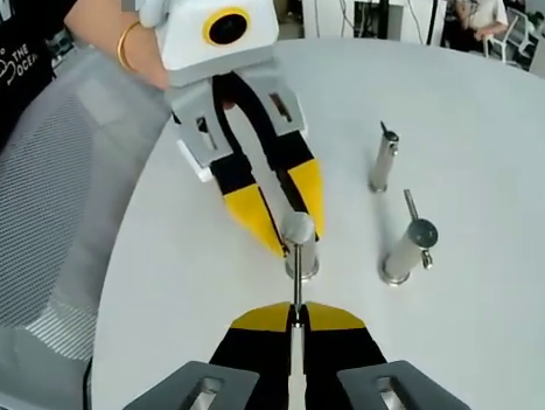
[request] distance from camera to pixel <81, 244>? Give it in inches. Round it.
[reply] approximately 10 in
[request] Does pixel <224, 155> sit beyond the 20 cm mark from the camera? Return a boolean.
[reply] false
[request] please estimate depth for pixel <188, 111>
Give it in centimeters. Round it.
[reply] approximately 14 cm
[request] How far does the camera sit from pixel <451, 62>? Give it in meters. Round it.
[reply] approximately 0.36 m
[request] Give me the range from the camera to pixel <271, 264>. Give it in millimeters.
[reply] approximately 190 mm
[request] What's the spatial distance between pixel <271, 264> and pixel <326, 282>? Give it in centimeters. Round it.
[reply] approximately 4 cm
